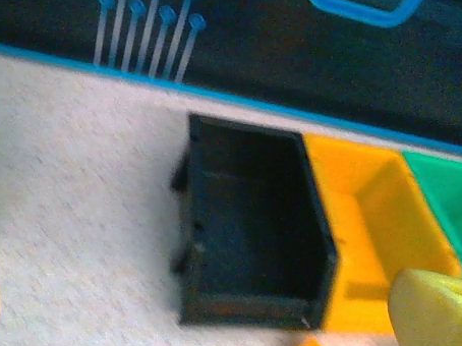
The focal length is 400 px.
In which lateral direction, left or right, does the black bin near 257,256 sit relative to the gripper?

I'm going with right.

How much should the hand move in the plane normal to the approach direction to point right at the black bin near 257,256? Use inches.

Move the gripper 2.5in to the right and 7.7in down.

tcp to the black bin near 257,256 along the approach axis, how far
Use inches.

About 8.7in.

